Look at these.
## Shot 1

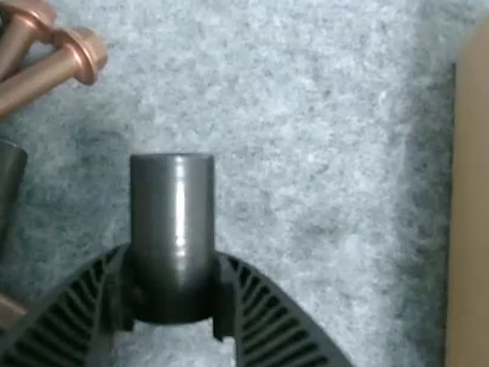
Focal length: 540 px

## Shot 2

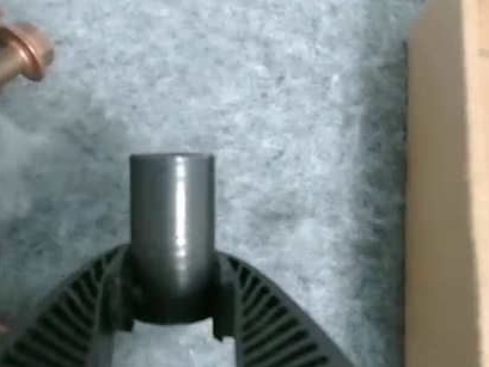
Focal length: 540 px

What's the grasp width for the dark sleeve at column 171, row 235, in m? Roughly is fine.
0.02
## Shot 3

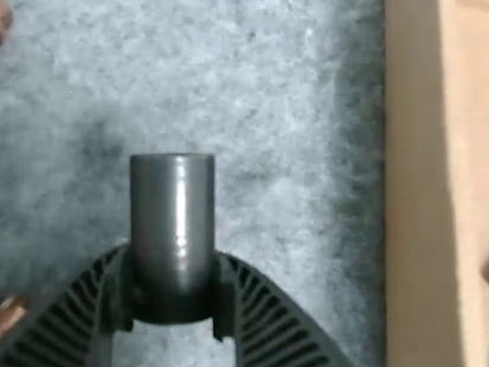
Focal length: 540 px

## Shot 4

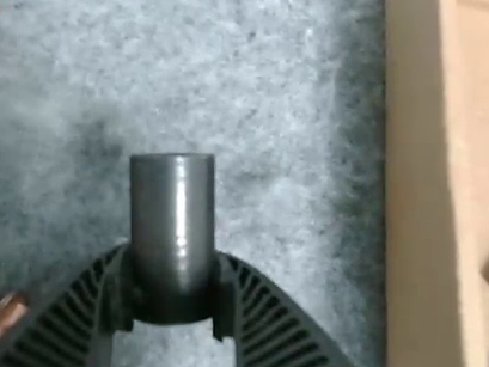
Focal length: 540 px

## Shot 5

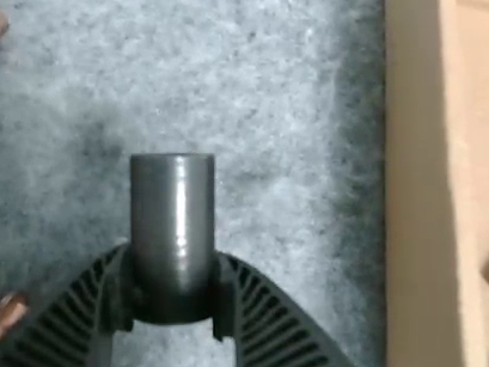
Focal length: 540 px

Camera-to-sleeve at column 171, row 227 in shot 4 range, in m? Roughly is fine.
0.12
